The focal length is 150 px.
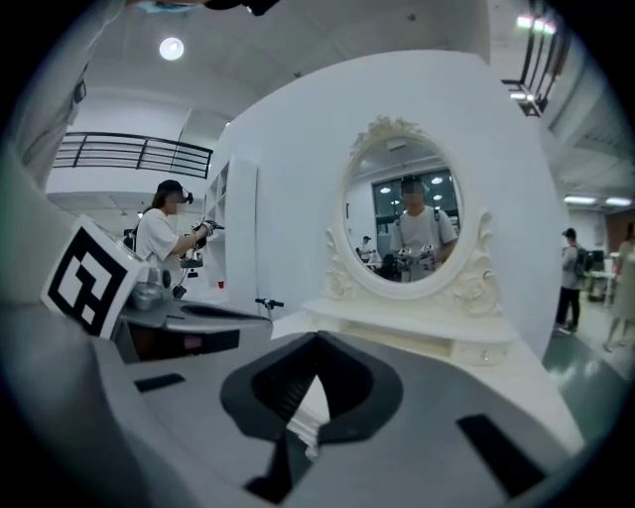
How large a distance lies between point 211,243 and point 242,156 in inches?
40.52

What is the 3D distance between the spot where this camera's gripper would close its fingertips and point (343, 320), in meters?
0.496

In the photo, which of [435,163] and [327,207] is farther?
[327,207]

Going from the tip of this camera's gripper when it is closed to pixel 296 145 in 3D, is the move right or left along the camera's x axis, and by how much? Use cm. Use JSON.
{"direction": "left", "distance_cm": 13.8}

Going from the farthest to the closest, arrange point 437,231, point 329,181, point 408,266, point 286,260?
point 286,260
point 329,181
point 408,266
point 437,231

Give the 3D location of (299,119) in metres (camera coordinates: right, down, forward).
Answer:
(-0.133, -0.939, 0.830)

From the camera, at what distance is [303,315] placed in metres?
0.744

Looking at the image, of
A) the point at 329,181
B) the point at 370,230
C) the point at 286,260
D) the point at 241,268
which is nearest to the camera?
the point at 370,230

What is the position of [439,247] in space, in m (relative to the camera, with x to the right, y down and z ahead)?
(0.401, -0.026, 0.423)

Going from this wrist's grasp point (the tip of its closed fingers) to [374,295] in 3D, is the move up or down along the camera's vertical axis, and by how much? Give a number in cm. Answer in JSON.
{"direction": "down", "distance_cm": 9.9}

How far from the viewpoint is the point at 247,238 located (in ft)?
3.645

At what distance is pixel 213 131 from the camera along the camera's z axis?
2.708 meters

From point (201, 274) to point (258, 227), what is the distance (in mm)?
1597

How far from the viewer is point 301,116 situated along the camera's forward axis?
81.8cm

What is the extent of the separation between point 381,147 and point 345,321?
72.0 cm

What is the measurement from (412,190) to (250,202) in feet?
3.687

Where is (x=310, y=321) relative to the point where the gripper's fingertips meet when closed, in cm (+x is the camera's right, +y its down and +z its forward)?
(-2.7, 22.2, 48.4)

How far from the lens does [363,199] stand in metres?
0.598

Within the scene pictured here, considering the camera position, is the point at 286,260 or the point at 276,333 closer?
the point at 276,333

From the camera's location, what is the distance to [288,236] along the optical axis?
903 mm

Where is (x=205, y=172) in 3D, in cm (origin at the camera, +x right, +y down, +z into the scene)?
(-244.0, -180.5, 257.6)

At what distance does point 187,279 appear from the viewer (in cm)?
176.8

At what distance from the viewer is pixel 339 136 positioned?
25.18 inches

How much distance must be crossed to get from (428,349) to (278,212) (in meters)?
1.040

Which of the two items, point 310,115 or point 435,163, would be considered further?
point 310,115

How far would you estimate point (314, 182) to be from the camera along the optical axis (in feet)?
2.490

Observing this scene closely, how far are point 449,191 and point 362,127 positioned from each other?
0.477 m
